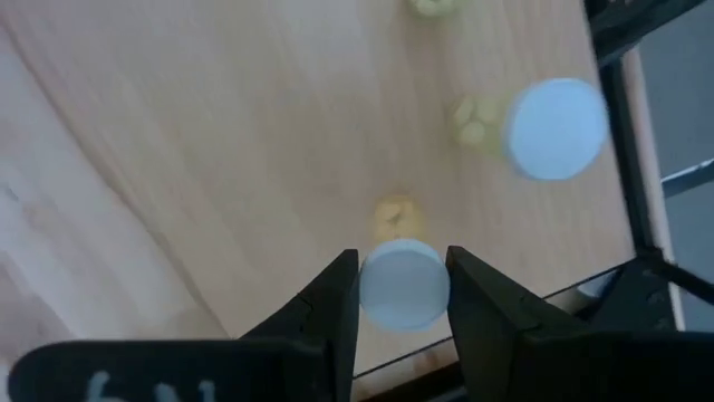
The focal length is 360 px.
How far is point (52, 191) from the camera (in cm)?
18.9
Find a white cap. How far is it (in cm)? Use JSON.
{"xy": [405, 285], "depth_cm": 9.5}
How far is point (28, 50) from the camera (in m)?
0.17
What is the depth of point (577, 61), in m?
0.15
